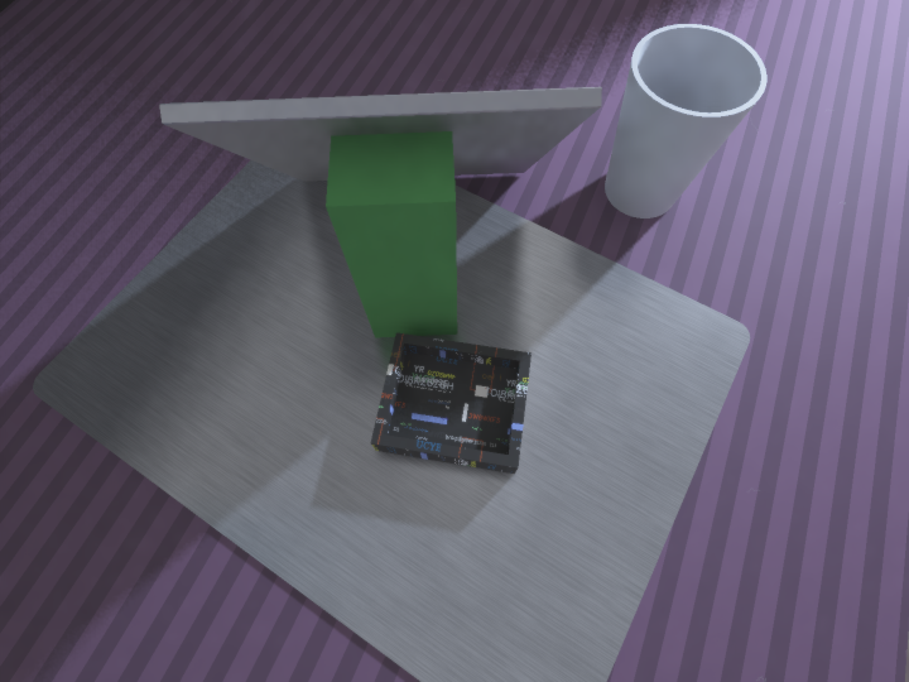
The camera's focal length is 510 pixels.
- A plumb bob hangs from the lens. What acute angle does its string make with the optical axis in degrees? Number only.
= 24
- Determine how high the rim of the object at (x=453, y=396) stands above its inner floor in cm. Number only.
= 1.4
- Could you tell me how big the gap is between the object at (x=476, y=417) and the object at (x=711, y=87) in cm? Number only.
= 13.4
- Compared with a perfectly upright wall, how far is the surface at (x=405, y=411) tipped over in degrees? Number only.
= 90
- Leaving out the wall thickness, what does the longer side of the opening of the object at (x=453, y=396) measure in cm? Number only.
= 6.8
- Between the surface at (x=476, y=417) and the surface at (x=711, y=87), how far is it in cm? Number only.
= 24.6
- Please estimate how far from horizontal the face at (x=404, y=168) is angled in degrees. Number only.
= 0
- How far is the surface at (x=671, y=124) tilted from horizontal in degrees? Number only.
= 84
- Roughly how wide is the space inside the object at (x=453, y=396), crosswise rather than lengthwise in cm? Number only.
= 5.5
